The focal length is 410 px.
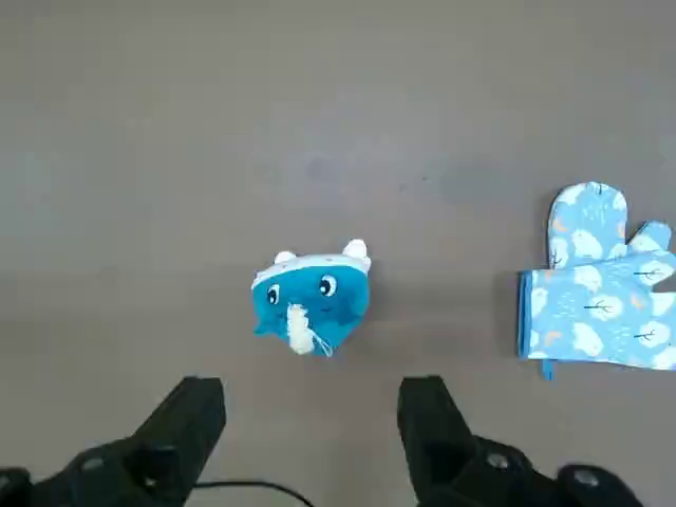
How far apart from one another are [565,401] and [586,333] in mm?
126

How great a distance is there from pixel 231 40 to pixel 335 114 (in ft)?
0.603

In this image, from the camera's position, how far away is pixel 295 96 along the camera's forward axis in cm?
59.3

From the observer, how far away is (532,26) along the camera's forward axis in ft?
1.873

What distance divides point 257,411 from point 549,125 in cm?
61.6

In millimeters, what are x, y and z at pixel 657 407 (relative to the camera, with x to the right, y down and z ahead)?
(484, 229, 620)

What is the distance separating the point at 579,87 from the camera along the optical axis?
577 millimetres

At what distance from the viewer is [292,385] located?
638 millimetres

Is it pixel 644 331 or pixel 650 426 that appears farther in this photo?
pixel 650 426

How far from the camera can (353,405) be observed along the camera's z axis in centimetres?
63.8

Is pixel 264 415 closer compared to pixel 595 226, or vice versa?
pixel 595 226

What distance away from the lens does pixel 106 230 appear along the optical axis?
2.045 ft

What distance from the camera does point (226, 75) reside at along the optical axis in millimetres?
593

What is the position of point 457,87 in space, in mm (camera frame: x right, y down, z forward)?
(167, -245, 583)

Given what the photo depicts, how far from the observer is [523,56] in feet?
1.888

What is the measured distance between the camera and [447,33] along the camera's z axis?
576 millimetres

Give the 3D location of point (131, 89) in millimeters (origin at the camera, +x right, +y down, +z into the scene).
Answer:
(-310, -250, 600)

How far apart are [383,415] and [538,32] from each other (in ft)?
1.994

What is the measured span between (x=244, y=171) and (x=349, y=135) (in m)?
0.163

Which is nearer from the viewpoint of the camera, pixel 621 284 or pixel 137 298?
pixel 621 284

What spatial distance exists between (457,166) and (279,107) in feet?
0.900
